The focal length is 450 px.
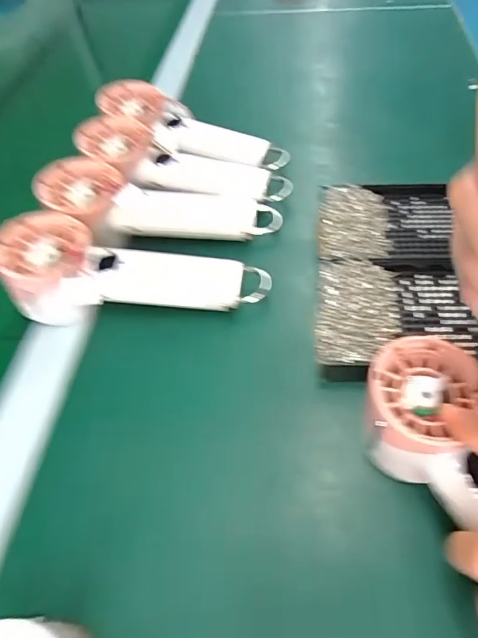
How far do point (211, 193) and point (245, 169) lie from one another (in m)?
0.044

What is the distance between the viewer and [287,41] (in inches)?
28.59

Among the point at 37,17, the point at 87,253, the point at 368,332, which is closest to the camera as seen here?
the point at 368,332

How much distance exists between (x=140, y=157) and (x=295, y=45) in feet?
1.709

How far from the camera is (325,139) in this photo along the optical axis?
0.465 meters

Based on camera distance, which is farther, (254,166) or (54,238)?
(254,166)

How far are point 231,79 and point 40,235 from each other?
0.624 metres

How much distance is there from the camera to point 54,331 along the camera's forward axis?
378 millimetres

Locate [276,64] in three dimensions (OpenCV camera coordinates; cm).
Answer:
(7.0, -49.1, 77.6)

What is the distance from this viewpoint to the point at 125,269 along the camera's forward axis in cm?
34.8

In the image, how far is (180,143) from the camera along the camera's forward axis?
428mm

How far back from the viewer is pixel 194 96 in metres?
0.846

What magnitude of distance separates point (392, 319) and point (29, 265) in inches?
10.50

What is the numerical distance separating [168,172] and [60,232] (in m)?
0.109

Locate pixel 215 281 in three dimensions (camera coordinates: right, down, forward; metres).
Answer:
(-0.017, -0.034, 0.351)

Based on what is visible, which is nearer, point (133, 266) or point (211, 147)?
point (133, 266)

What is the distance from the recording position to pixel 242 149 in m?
0.434

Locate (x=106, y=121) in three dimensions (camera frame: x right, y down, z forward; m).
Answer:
(-0.125, -0.193, 0.416)

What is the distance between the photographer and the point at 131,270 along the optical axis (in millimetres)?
349

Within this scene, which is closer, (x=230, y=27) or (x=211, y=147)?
(x=211, y=147)

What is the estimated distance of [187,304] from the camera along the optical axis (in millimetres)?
351

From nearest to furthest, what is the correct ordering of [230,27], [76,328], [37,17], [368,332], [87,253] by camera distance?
[368,332] < [87,253] < [76,328] < [230,27] < [37,17]

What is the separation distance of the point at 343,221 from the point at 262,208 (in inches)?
3.13
